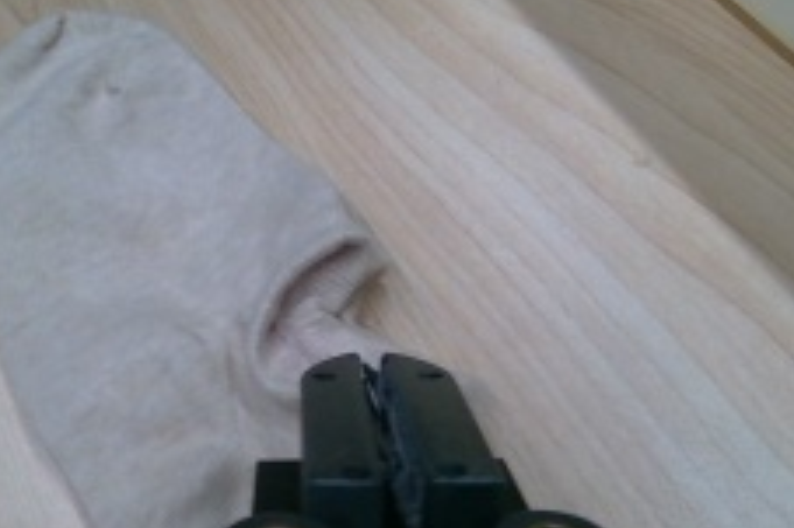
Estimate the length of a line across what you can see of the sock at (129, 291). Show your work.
Physical span ~ 8.9 cm
Edge pixels: (21, 407), (273, 140)
Apparent span = sqrt((273 - 21)**2 + (407 - 140)**2) = 367 px
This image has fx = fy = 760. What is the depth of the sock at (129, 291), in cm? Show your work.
Distance = focal length * physical span / apparent span = 760 * 8.9 / 367 = 18.4 cm
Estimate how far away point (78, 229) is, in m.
0.191
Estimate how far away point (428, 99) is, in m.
0.193
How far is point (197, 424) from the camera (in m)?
0.168
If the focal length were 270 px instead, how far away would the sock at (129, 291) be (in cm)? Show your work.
Distance = focal length * physical span / apparent span = 270 * 8.9 / 367 = 6.5 cm
